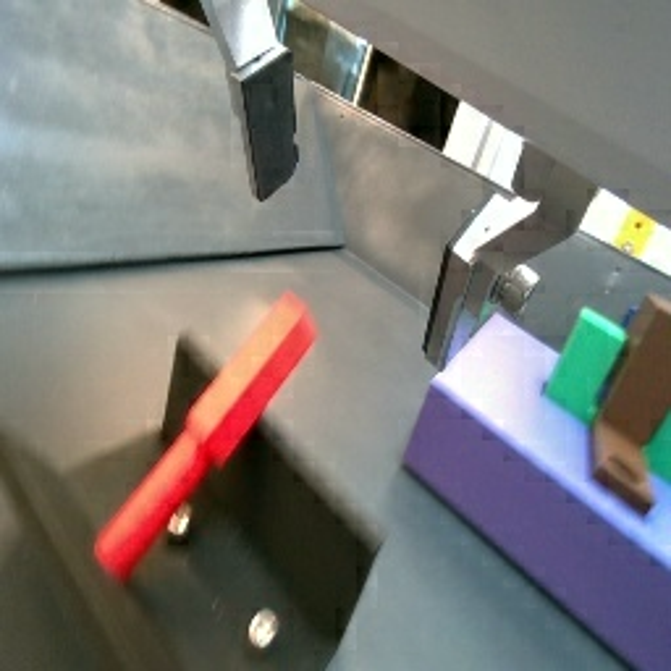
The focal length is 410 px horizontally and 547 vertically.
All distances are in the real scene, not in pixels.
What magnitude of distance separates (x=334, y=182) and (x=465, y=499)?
0.45m

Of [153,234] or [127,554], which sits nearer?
[127,554]

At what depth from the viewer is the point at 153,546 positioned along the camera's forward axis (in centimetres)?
16.6

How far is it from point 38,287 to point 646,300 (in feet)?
1.42

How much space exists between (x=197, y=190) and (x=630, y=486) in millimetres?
389

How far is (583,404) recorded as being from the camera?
0.31m

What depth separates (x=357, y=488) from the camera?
249 millimetres

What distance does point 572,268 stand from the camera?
486mm

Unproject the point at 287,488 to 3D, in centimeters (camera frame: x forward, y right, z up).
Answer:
(17.0, -1.7, -4.8)

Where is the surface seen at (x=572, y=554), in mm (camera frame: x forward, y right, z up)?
(229, 139, -93)

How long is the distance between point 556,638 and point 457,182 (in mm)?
426

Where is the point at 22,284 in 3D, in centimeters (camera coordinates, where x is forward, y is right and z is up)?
(26.8, -20.3, 2.5)

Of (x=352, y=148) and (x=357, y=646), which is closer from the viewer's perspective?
(x=357, y=646)

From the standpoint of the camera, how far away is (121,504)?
174mm

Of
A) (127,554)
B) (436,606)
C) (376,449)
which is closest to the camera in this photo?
(127,554)

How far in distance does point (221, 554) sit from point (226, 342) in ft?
0.51

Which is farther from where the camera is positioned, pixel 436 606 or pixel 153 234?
pixel 153 234

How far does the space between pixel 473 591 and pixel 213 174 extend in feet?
1.21

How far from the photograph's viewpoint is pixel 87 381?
228 mm

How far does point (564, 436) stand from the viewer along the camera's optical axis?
0.901 ft

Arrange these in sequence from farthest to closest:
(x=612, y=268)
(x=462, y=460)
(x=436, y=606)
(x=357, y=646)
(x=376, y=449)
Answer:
(x=612, y=268) > (x=376, y=449) > (x=462, y=460) > (x=436, y=606) > (x=357, y=646)

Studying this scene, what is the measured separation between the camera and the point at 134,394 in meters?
0.23

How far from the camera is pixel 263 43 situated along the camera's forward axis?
0.458 feet
